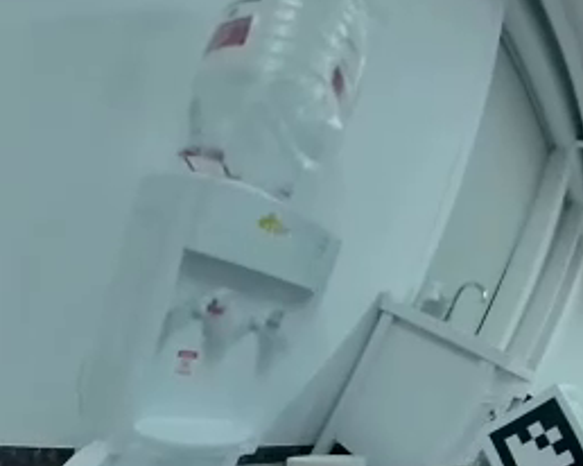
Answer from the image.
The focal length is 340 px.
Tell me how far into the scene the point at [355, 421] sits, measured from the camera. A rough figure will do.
Around 48 in
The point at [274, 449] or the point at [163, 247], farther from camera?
The point at [274, 449]
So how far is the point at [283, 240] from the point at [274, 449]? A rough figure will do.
Around 41 in
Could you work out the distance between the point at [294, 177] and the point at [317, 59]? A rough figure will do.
Around 8 in
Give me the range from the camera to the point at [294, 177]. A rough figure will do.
Around 24 in
